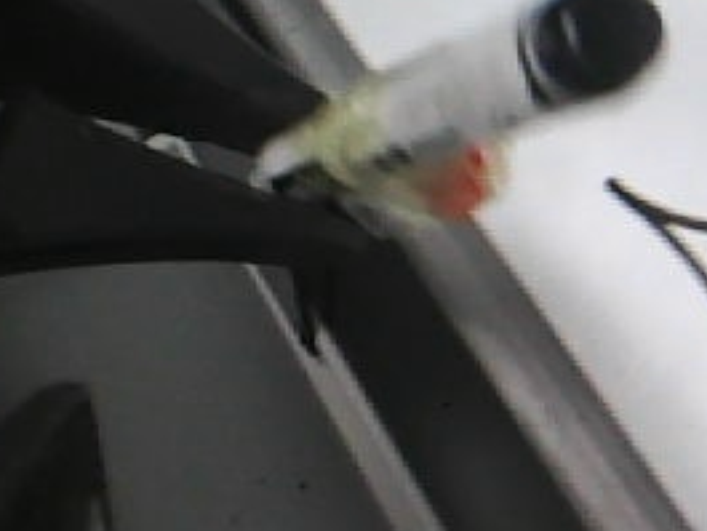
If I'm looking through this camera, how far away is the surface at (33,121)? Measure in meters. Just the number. 0.196
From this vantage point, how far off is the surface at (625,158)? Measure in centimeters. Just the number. 29.0
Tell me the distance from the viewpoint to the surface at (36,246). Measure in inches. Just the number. 7.8
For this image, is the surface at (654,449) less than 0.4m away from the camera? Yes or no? yes
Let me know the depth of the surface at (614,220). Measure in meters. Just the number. 0.292
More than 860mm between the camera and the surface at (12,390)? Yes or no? yes
